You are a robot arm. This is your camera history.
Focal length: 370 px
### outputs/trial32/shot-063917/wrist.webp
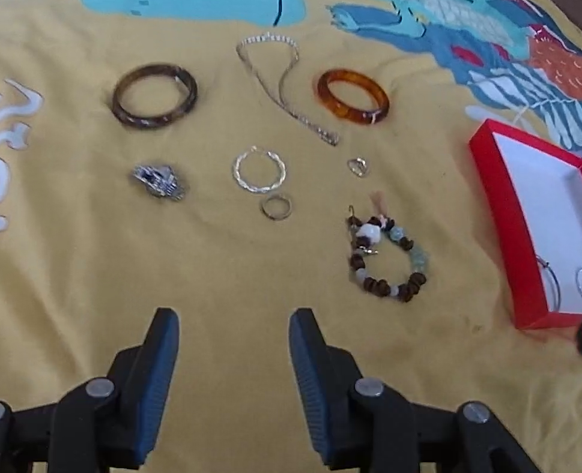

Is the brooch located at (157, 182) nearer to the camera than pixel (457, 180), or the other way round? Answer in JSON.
{"answer": "brooch located at (157, 182)"}

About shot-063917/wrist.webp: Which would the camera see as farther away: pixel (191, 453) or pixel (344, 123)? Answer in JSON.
{"answer": "pixel (344, 123)"}

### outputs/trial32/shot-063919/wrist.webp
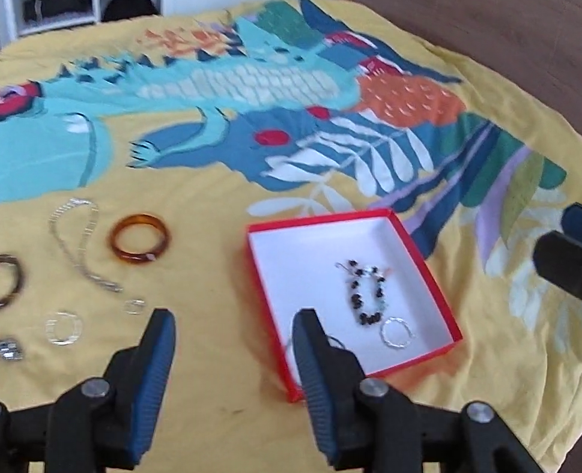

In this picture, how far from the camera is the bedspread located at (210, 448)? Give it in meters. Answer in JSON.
{"answer_m": 0.285}

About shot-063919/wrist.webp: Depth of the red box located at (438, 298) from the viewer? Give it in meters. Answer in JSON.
{"answer_m": 0.412}

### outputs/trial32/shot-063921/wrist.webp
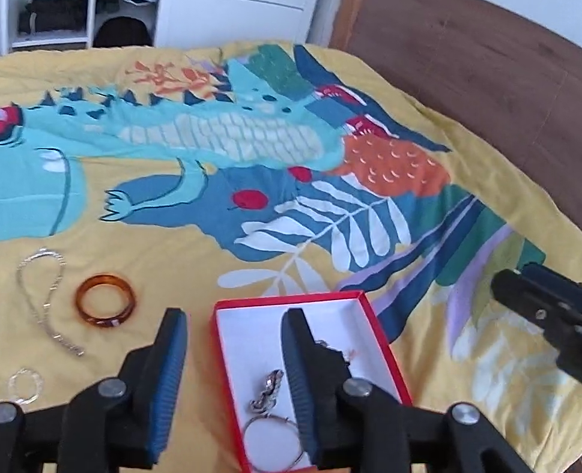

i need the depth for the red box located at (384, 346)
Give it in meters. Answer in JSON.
{"answer_m": 0.441}

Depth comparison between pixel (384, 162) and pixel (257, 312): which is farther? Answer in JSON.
{"answer": "pixel (384, 162)"}

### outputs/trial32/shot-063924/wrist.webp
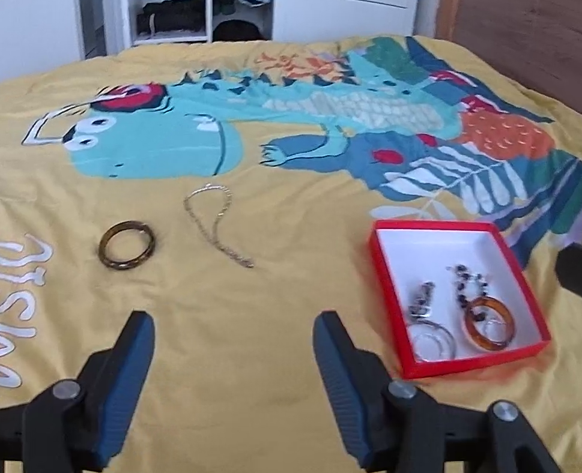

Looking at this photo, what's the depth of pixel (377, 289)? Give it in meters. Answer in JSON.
{"answer_m": 0.429}

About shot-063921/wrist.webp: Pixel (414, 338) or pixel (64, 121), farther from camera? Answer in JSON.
{"answer": "pixel (64, 121)"}

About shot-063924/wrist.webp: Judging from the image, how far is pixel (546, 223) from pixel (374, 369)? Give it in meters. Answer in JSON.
{"answer_m": 0.643}

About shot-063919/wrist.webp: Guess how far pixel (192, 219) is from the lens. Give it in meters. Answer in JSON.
{"answer_m": 0.465}

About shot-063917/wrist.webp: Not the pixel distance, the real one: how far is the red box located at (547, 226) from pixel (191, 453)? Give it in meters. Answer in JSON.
{"answer_m": 0.388}

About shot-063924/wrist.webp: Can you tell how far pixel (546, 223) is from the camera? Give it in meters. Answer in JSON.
{"answer_m": 0.552}

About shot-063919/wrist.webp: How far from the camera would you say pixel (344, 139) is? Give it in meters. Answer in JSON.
{"answer_m": 0.649}

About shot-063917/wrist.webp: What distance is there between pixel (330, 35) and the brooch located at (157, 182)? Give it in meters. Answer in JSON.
{"answer_m": 0.301}

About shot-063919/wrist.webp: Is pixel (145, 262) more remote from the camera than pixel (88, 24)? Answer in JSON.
{"answer": false}

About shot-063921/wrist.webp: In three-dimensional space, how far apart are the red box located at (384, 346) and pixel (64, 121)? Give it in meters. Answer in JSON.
{"answer_m": 0.722}

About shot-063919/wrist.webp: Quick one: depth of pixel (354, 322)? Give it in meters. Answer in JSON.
{"answer_m": 0.407}

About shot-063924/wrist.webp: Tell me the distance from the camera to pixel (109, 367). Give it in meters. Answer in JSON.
{"answer_m": 0.081}

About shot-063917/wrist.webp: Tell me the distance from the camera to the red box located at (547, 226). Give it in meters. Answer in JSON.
{"answer_m": 0.330}

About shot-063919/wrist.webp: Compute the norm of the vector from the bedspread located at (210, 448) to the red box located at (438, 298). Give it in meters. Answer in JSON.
{"answer_m": 0.297}

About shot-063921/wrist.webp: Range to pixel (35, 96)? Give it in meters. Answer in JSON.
{"answer_m": 0.673}

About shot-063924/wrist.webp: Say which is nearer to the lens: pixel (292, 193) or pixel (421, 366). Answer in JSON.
{"answer": "pixel (421, 366)"}

